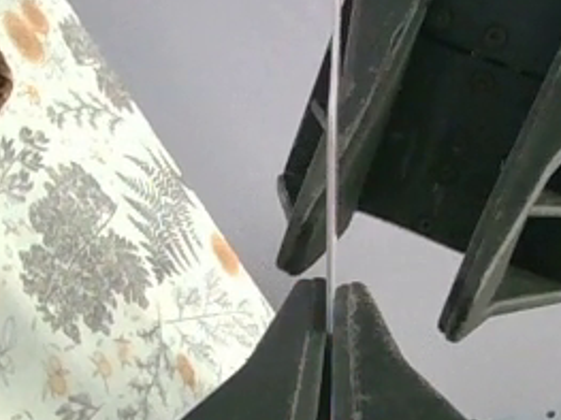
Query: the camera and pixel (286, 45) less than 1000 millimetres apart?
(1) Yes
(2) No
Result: (1)
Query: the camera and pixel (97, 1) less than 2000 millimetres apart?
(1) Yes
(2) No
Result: (1)
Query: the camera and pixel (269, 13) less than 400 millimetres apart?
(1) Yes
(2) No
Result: (2)
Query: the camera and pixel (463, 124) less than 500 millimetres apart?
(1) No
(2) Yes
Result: (2)
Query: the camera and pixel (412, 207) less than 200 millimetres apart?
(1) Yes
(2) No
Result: (2)
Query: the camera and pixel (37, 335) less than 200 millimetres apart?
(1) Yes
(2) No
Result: (2)
